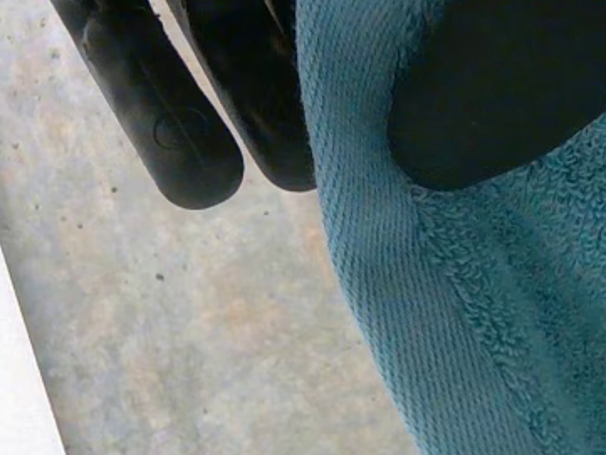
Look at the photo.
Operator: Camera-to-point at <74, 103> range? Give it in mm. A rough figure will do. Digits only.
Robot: 643
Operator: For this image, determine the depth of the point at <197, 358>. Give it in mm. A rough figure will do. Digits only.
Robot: 588
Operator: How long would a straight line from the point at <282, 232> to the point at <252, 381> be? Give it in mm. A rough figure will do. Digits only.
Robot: 131
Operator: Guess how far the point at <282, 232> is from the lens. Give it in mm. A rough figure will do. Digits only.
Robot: 595
